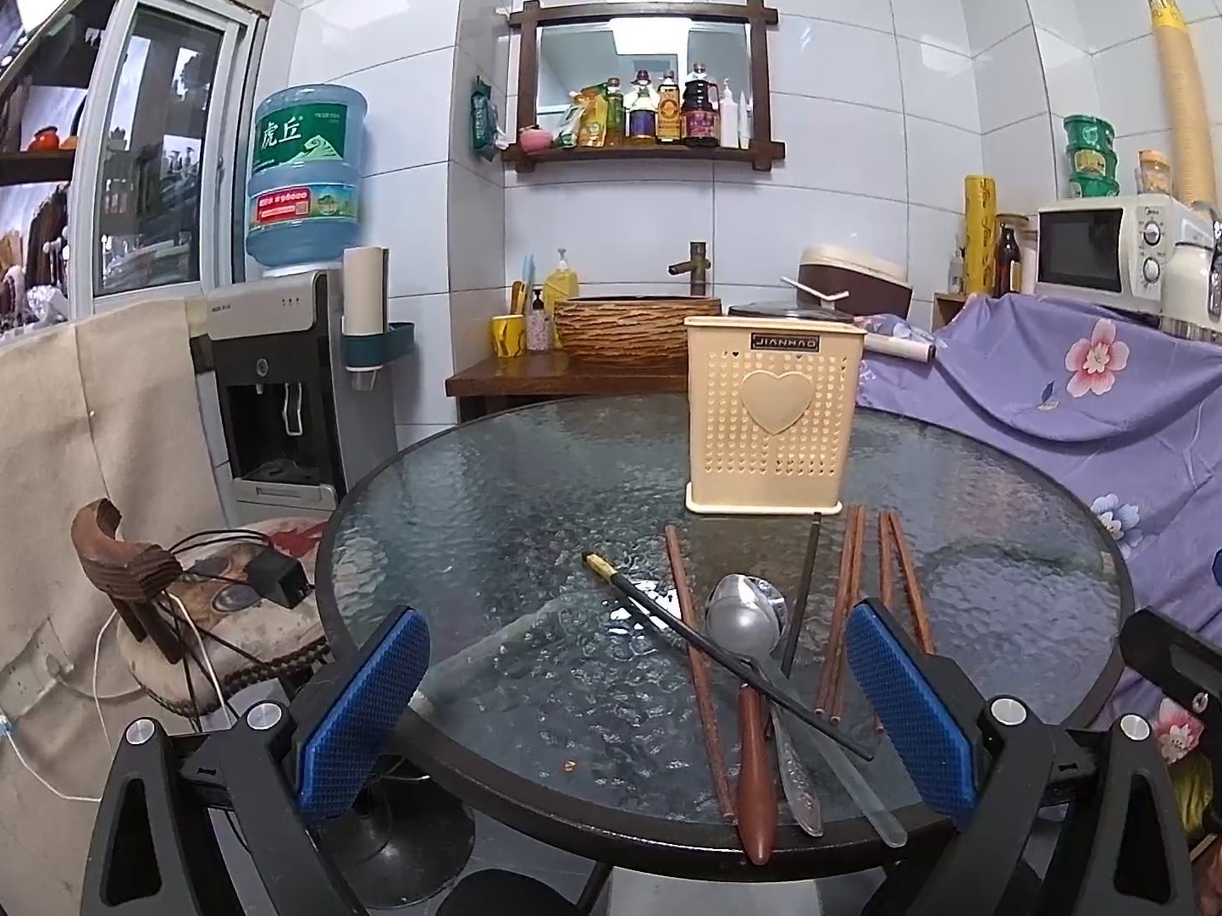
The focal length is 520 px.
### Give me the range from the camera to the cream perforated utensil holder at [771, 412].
15.5 in

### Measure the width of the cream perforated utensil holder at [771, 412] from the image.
5.1 in

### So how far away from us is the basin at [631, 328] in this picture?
40.2 in

